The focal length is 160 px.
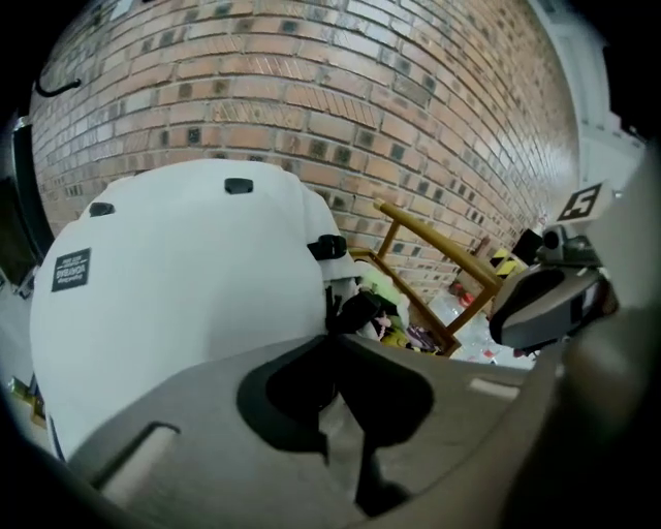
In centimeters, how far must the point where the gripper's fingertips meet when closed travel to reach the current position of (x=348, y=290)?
8.3

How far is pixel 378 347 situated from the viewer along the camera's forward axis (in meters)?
0.073

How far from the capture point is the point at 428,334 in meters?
0.218

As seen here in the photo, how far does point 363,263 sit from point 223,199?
204 mm

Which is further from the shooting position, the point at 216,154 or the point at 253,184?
the point at 216,154

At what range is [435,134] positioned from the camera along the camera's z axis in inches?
13.03

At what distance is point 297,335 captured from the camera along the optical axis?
114mm

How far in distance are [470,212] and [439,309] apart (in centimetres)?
53.7

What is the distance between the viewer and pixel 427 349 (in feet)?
0.590

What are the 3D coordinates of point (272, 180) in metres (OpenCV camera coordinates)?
(-0.072, -0.103, 0.177)

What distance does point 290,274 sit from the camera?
0.131 m

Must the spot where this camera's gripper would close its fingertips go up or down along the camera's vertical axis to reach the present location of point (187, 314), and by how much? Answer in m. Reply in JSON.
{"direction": "up", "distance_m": 0.019}

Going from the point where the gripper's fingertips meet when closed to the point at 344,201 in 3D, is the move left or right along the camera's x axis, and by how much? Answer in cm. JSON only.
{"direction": "right", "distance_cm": 3.6}

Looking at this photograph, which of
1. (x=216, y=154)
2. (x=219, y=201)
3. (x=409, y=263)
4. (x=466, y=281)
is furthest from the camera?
(x=466, y=281)

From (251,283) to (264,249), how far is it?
32 mm

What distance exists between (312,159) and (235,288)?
373 millimetres

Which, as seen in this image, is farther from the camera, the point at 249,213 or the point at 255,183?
the point at 255,183

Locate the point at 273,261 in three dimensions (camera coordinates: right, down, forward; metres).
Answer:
(-0.047, 0.000, 0.127)

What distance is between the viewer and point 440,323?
0.242 metres

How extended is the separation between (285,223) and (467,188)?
2.272ft

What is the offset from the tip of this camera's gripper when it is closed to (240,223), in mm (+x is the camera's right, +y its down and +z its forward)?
(-87, -87, 15)

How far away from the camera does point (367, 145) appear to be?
1.127 ft

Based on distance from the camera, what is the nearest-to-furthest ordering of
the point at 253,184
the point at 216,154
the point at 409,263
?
1. the point at 253,184
2. the point at 216,154
3. the point at 409,263

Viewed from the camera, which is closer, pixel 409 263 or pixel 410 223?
pixel 410 223

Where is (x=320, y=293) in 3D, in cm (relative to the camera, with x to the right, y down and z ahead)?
(-0.8, 3.0, 14.2)

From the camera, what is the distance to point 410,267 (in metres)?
0.657

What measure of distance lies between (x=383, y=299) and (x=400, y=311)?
2.6 cm
